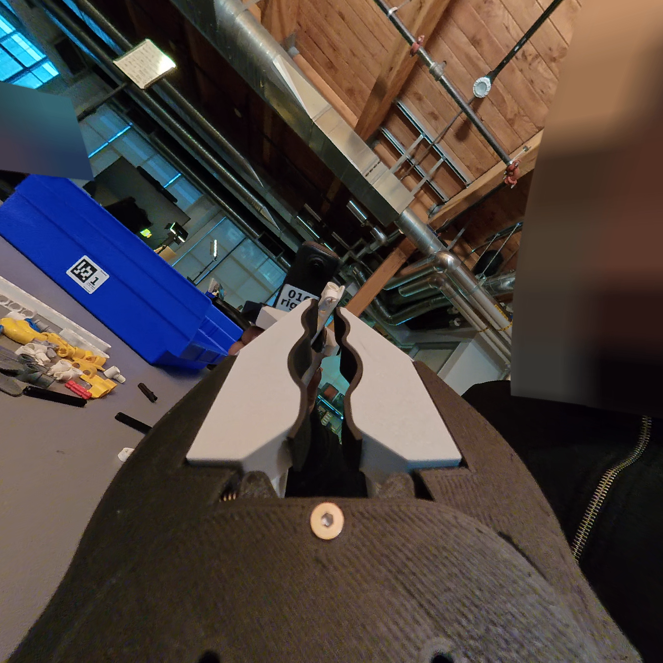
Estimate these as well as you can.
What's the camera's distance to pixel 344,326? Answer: 4.6 in
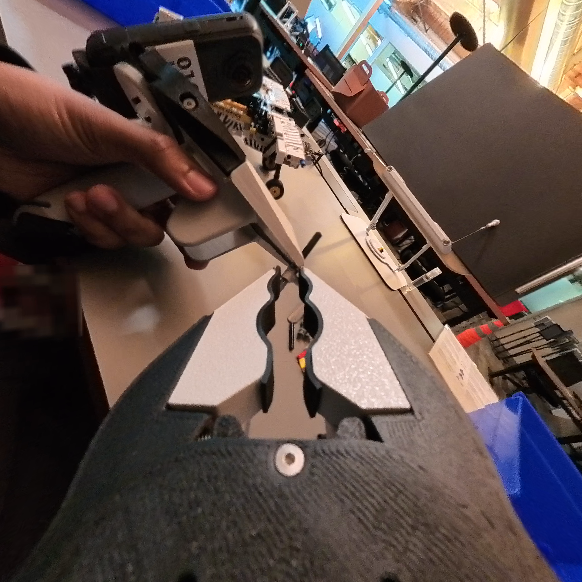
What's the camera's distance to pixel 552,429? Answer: 139.7 in
